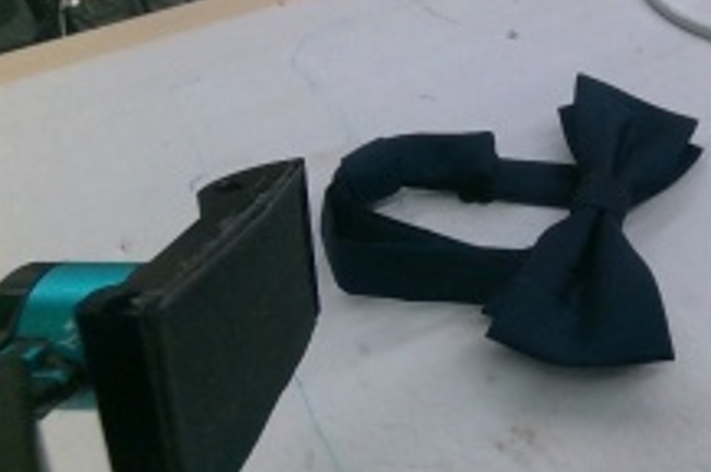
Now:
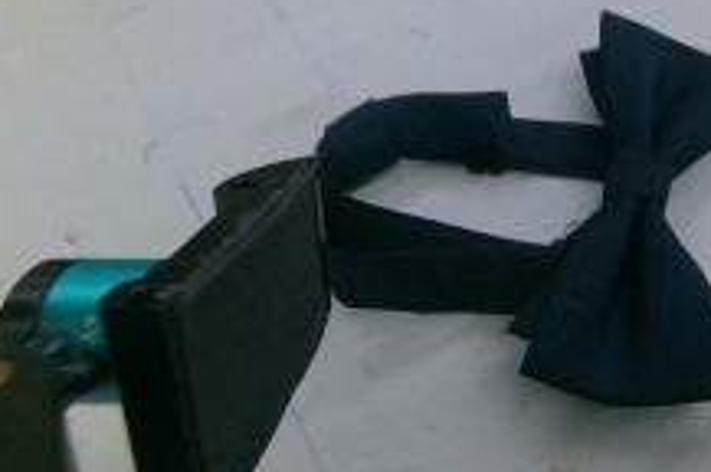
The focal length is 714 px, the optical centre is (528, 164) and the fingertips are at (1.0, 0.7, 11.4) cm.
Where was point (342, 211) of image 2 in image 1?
[350, 217]
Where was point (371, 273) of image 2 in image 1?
[367, 262]
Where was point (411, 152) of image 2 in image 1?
[412, 181]
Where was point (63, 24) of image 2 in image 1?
[135, 89]
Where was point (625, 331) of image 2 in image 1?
[580, 309]
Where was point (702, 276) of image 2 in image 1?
[646, 267]
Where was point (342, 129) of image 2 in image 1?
[354, 160]
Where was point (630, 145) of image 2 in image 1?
[594, 171]
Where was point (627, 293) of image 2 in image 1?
[583, 282]
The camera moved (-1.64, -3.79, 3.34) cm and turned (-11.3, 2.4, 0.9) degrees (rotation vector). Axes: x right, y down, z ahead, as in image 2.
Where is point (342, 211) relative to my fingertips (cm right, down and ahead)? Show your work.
In image 1: (350, 217)
Lens distortion: small
Corrected for the turn = (350, 217) rotated by (11.3, -2.4, -0.9) degrees = (317, 79)
Parallax in y = 79 − 211 = -132 px
Pixels from centre = 79 − 164 = -85 px
Depth = (focal length × move down − pixels from centre × move ahead) / parallax = (714 × (-3.79) − (-85) × 3.34) / (-132) = (-2706.06 − (-283.9)) / (-132) = -2422.16 / (-132) = 18.3 cm
Right of the camera = (x − centre x) × depth / focal length = (342 − 528) × 18.3 / 714 = -4.8 cm
Down from the camera = (y − centre y) × depth / focal length = (211 − 164) × 18.3 / 714 = 1.2 cm
Offset = (right, down, depth) − fingertips = (-4.8, 1.2, 18.3) − (1.0, 0.7, 11.4) = (-5.8, 0.5, 6.9) cm
Between the fingers? no
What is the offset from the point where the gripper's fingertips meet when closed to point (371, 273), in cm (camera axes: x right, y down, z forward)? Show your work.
In image 1: (367, 262)
Lens distortion: small
Corrected for the turn = (367, 262) rotated by (11.3, -2.4, -0.9) degrees = (337, 124)
Parallax in y = 124 − 273 = -149 px
Pixels from centre = 124 − 164 = -40 px
Depth = (focal length × move down − pixels from centre × move ahead) / parallax = (714 × (-3.79) − (-40) × 3.34) / (-149) = (-2706.06 − (-133.6)) / (-149) = -2572.46 / (-149) = 17.3 cm
Right of the camera = (x − centre x) × depth / focal length = (371 − 528) × 17.3 / 714 = -3.8 cm
Down from the camera = (y − centre y) × depth / focal length = (273 − 164) × 17.3 / 714 = 2.6 cm
Offset = (right, down, depth) − fingertips = (-3.8, 2.6, 17.3) − (1.0, 0.7, 11.4) = (-4.8, 1.9, 5.9) cm
Between the fingers? no
